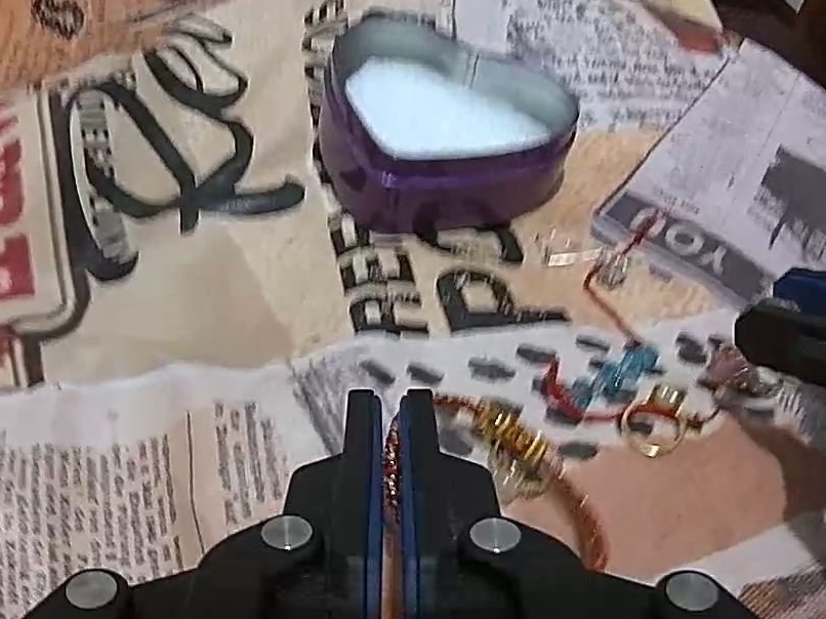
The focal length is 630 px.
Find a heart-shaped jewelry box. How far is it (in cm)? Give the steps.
Location: (434, 134)
Endpoints: (322, 102), (562, 173)
Span in pixels = √((562 - 322)² + (173 - 102)²) = 250 px
True span ≈ 9.3 cm
Depth = focal length × true span / span in pixels = 630 × 9.3 / 250 = 23.4 cm
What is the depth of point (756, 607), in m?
0.12
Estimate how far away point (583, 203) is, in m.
0.25
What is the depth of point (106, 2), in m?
0.44
